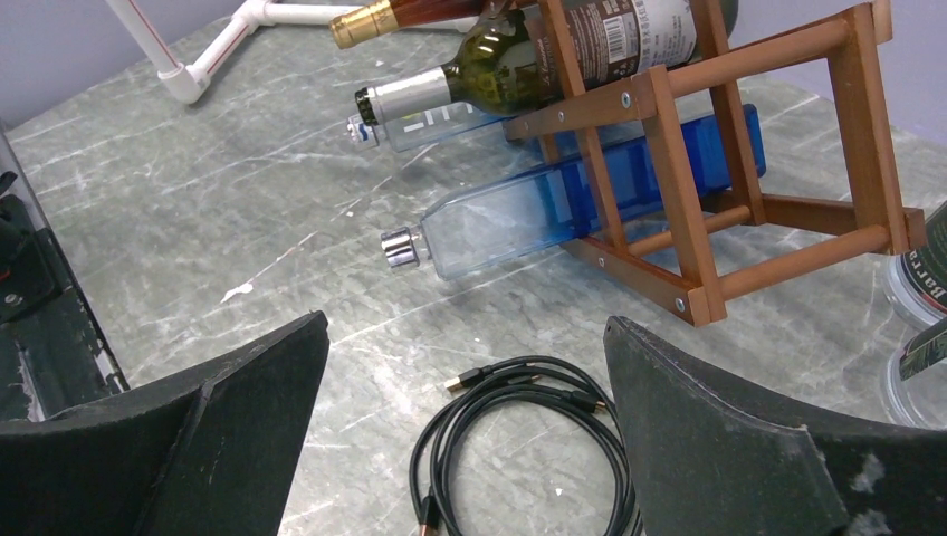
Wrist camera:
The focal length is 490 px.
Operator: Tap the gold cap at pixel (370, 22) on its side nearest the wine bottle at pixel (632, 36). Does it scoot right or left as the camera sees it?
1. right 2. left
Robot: 2
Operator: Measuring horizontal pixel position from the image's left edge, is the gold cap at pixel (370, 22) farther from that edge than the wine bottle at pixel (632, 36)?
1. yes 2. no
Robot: 2
